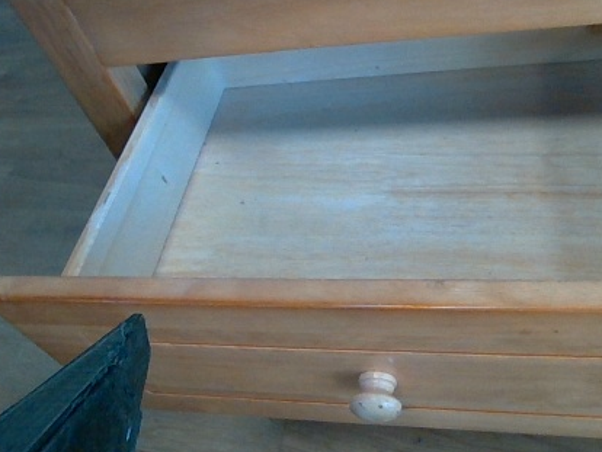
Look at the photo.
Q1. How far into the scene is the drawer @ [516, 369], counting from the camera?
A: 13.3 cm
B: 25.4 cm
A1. B

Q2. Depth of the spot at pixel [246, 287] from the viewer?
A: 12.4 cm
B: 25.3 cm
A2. B

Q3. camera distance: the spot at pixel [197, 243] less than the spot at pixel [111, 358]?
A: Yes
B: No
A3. B

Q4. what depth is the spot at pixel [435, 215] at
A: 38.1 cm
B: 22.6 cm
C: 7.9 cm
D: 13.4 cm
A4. A

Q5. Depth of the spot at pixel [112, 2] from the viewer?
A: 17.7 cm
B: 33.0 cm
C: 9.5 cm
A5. B

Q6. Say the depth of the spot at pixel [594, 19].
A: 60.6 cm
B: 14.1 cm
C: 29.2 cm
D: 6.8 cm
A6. C

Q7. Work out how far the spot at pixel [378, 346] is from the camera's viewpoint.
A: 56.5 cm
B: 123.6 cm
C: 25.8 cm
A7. C

